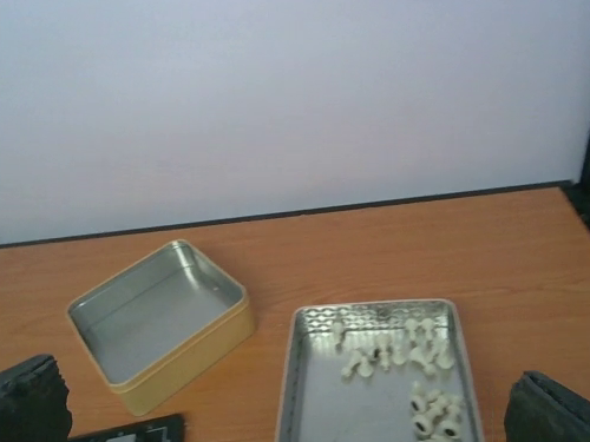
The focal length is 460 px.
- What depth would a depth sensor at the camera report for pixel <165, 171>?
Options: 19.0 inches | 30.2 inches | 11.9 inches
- 30.2 inches
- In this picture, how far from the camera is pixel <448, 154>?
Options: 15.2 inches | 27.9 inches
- 27.9 inches
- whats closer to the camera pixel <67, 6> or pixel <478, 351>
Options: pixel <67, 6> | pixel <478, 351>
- pixel <478, 351>
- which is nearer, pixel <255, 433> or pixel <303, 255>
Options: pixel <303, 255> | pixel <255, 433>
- pixel <255, 433>
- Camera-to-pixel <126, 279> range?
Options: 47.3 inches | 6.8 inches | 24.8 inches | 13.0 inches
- 24.8 inches
